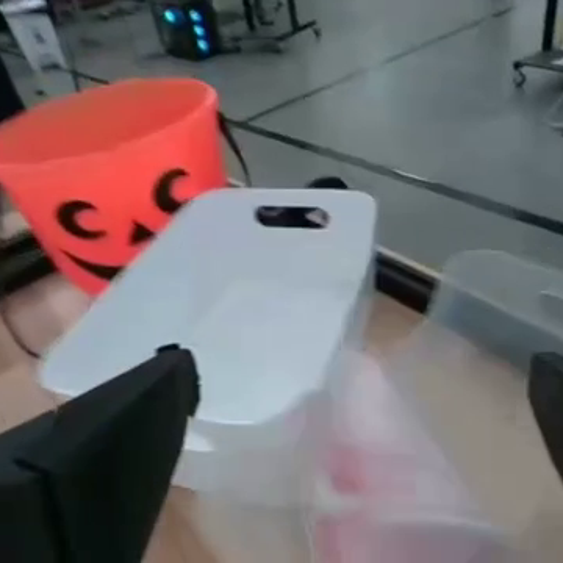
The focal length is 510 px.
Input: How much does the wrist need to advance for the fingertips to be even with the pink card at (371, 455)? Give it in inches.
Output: 5.1 in
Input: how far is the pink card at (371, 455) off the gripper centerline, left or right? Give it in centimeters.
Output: 1.9 cm right
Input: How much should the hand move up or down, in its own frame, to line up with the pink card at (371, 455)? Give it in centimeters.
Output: 12.9 cm down
